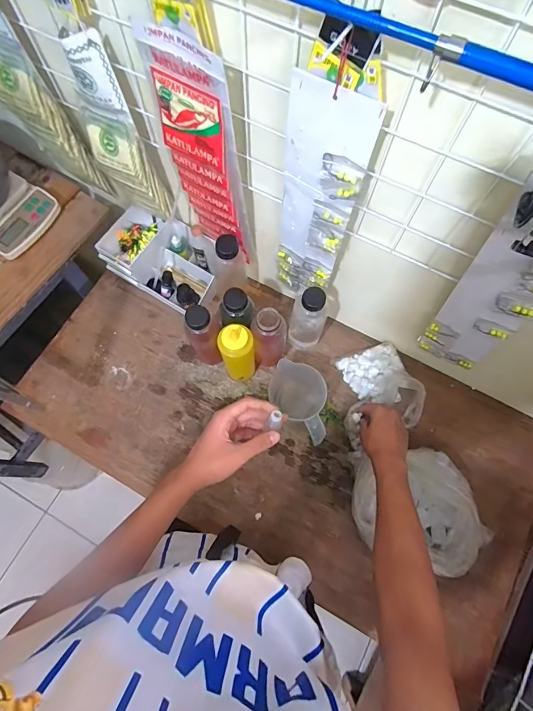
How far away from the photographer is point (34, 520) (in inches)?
54.58

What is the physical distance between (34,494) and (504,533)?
1.434m

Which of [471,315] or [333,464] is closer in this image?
[471,315]

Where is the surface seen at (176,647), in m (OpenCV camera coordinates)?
(-0.073, 0.235, 0.309)

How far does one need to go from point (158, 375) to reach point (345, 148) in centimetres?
54.9

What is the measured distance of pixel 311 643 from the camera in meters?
0.405

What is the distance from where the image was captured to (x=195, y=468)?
475 millimetres

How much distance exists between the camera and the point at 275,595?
41.5cm

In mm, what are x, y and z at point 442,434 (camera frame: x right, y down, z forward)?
(346, 155, 751)

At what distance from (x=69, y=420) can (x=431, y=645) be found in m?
0.686

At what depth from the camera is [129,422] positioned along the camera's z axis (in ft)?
2.473

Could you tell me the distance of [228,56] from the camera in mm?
411

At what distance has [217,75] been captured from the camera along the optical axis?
394 mm

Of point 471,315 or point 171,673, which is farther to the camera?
point 471,315

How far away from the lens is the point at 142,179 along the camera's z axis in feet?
2.038

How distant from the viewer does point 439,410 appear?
29.83 inches

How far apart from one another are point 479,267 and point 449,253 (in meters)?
0.053

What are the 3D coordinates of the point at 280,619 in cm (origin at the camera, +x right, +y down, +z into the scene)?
(1.5, 28.0, 40.8)

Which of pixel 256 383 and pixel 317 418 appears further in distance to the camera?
pixel 256 383

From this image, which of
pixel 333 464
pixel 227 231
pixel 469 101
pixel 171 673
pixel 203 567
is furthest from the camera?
pixel 333 464

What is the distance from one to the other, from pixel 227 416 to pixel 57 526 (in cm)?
127.9

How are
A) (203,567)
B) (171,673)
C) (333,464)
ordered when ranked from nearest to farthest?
(171,673) < (203,567) < (333,464)

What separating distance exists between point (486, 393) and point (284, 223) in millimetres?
523
